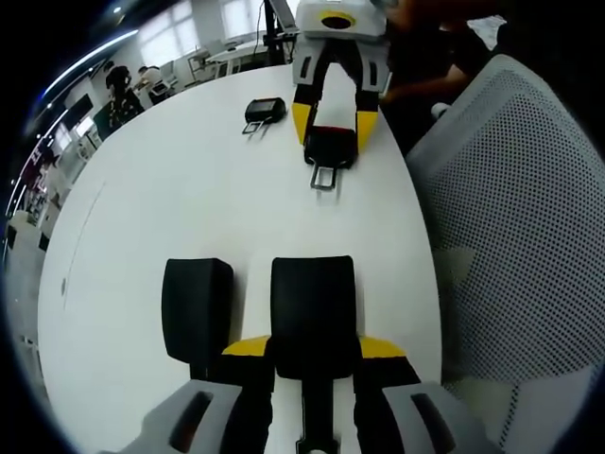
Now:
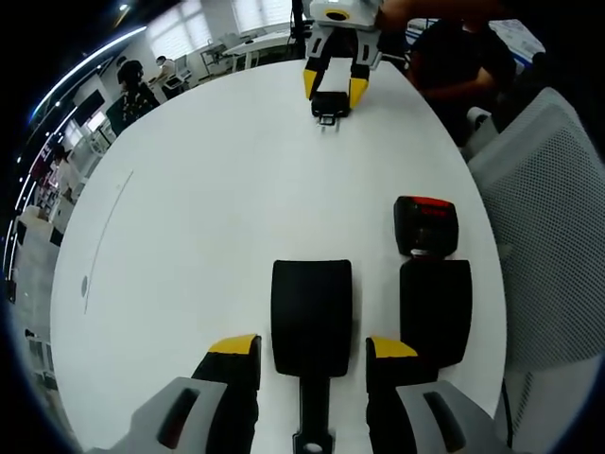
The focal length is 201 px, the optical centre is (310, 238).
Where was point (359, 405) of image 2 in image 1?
hidden
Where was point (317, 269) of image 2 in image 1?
moved
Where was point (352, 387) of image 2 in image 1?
hidden
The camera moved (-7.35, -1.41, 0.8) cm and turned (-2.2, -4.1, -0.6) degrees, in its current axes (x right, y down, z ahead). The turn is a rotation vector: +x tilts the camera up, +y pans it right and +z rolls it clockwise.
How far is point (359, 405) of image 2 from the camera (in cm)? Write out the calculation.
Match in image 1: hidden, so can't triangulate
Depth by eye ≈ 10.5 cm
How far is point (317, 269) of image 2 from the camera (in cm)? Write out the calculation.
Match in image 1: it moved, so can't triangulate
Depth by eye ≈ 11.9 cm
